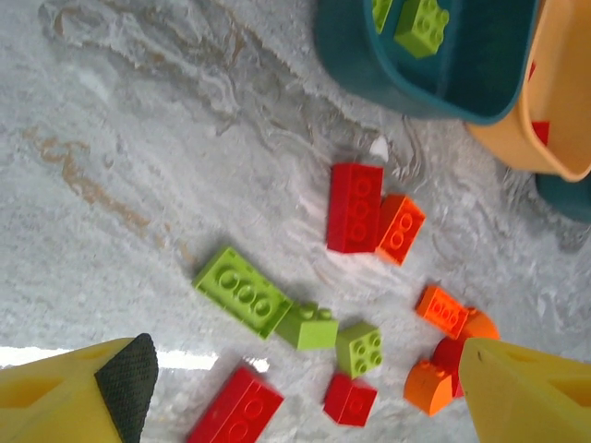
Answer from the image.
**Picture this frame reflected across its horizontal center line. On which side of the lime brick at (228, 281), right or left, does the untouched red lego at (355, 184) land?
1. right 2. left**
1

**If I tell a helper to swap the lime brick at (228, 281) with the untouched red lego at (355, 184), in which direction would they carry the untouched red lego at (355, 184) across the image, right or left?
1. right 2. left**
2

